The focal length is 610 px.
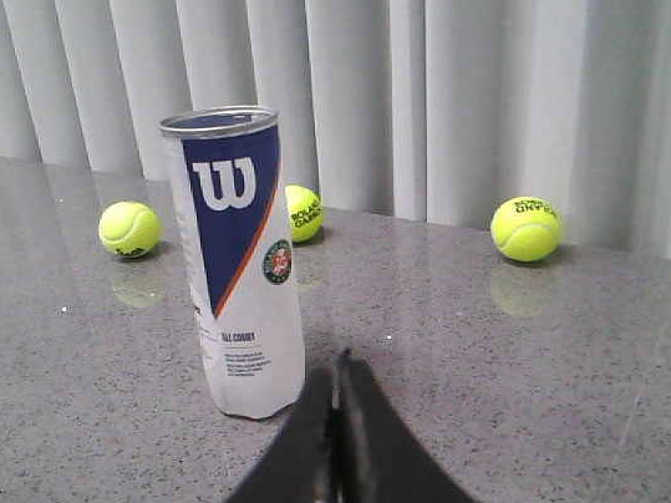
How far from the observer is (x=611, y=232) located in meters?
0.662

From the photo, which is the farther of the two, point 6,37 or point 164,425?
point 6,37

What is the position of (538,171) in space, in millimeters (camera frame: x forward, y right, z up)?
(664, 218, 86)

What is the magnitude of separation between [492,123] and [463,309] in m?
0.242

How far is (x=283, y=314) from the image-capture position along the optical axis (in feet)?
1.330

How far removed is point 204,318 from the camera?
401 millimetres

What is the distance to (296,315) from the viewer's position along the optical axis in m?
0.422

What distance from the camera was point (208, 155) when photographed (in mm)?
343

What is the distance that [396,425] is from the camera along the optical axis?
0.090 meters

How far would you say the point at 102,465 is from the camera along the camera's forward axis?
40.0cm

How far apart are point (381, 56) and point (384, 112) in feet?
0.217

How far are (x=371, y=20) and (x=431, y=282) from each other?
314 millimetres

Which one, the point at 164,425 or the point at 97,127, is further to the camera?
the point at 97,127

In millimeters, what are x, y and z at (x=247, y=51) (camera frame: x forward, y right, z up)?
(821, -119, 268)

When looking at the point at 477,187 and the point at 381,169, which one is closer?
the point at 477,187

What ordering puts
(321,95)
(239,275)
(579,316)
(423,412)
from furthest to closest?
1. (321,95)
2. (579,316)
3. (423,412)
4. (239,275)

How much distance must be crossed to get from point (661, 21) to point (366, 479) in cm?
62.4

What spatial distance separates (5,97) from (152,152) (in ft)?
1.211

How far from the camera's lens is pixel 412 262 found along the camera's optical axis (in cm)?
65.5

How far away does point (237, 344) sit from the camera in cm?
40.0

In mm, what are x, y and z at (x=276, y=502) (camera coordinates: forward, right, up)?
(72, -7, -29)

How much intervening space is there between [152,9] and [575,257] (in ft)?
2.153

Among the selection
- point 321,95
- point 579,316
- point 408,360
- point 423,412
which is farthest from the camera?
point 321,95
